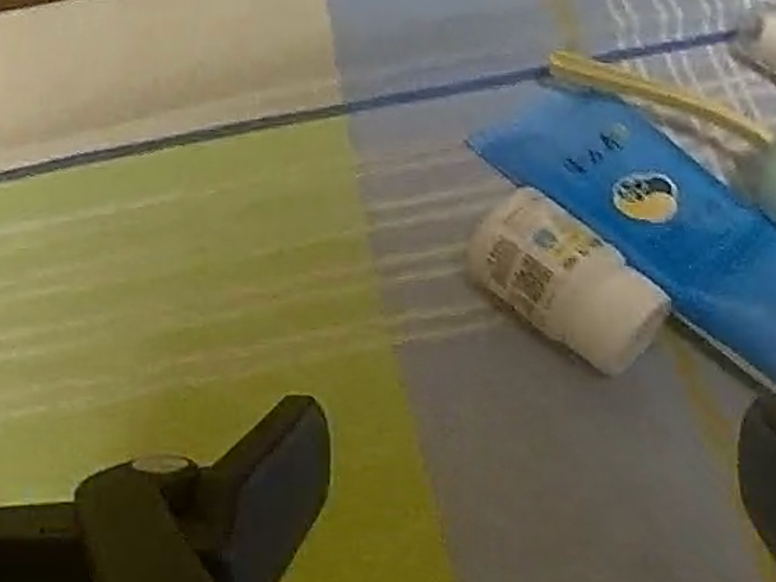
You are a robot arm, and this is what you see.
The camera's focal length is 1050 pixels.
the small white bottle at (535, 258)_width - 0.027 meters.
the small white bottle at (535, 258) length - 0.051 meters.
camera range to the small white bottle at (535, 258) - 0.252 meters.
